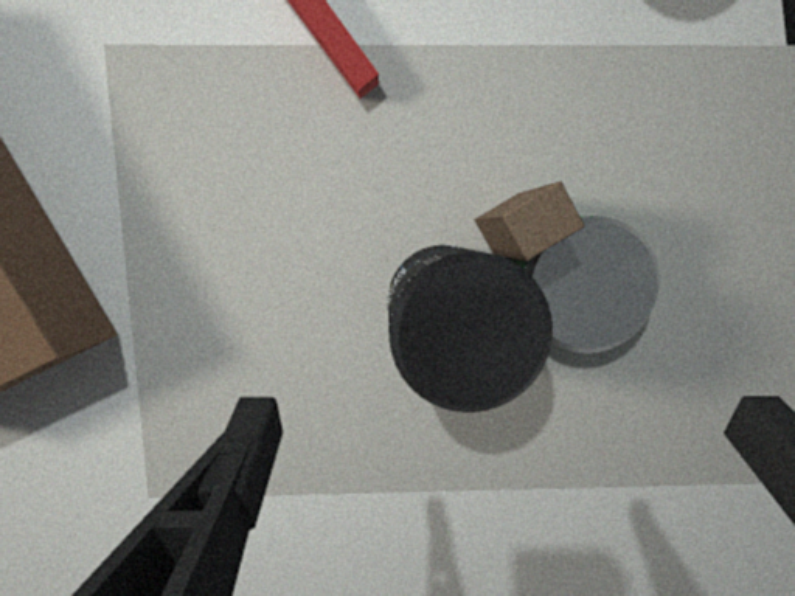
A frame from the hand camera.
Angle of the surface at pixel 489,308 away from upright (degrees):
90 deg
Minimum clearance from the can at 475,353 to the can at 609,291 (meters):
0.009 m
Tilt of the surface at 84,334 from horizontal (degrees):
90 deg
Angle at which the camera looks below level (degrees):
81 deg
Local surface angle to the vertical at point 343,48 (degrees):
90 deg
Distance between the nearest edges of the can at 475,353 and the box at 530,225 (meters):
0.009 m
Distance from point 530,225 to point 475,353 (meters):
0.074 m
